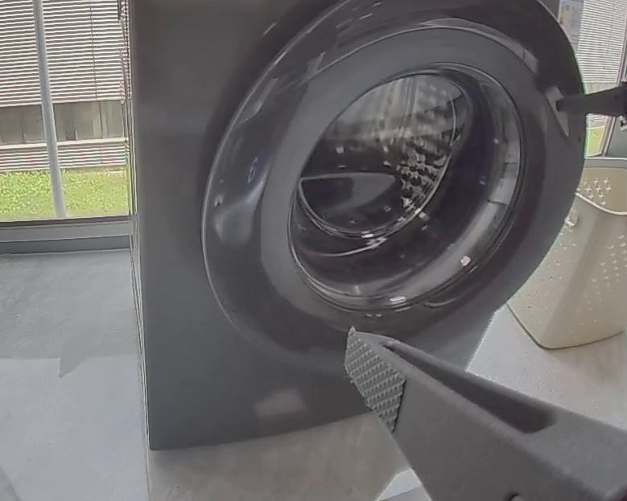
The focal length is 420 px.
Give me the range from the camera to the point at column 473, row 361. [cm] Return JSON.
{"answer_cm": 94.0}
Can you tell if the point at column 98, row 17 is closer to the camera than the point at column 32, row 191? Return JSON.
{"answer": true}
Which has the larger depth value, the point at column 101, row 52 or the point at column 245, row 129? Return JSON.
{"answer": "point at column 101, row 52"}
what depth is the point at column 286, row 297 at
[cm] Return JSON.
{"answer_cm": 48.2}
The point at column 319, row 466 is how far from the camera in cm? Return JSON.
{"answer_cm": 69.8}
